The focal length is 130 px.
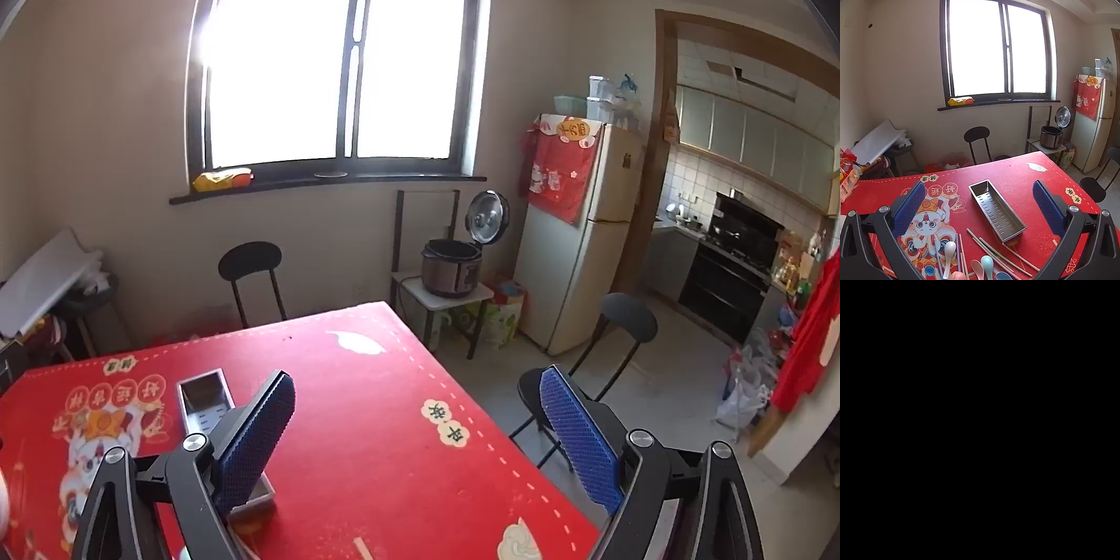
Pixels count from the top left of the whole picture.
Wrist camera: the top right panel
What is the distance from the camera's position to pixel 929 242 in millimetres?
332

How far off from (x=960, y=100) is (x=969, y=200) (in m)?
0.993

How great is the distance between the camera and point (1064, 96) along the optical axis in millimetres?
1551

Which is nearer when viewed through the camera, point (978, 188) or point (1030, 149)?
point (978, 188)

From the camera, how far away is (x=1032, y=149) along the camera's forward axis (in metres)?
1.587

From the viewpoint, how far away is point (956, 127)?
1.347m

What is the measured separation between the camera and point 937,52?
101.7 cm

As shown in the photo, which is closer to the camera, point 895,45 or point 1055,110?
point 895,45

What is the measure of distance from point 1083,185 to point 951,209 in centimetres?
104.4

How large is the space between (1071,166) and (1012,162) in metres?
1.579

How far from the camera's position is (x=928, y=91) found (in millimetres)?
1144

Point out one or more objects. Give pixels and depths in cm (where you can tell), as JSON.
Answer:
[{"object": "blue spoon", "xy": [1003, 276]}, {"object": "white spoon", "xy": [949, 252], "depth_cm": 29.3}, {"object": "red tablecloth", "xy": [1022, 174], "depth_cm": 63.7}, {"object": "perforated steel utensil tray", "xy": [996, 210], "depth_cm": 46.1}, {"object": "mint spoon", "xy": [987, 264]}, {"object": "pink spoon", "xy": [976, 267]}]

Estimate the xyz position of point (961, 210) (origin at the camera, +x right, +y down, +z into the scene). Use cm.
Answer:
(-7.3, 27.7, 46.6)

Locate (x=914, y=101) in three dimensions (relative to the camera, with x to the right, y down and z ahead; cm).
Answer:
(-63.6, -37.7, 114.0)

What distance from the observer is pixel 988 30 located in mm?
1099

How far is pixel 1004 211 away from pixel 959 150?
106.6 cm

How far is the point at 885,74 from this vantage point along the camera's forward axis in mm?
934
